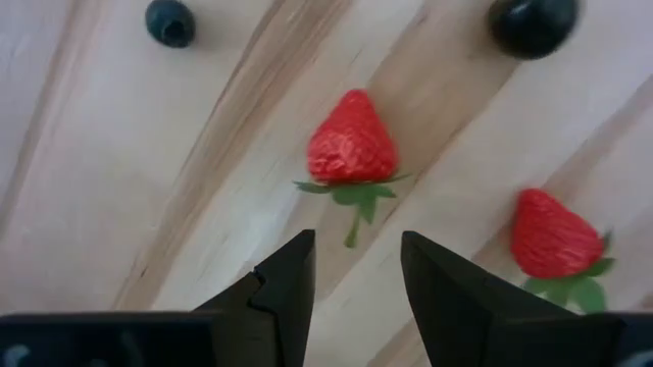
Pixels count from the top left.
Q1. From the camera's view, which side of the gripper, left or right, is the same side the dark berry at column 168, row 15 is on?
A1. left

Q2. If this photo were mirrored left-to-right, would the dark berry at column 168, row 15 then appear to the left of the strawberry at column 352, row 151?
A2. no

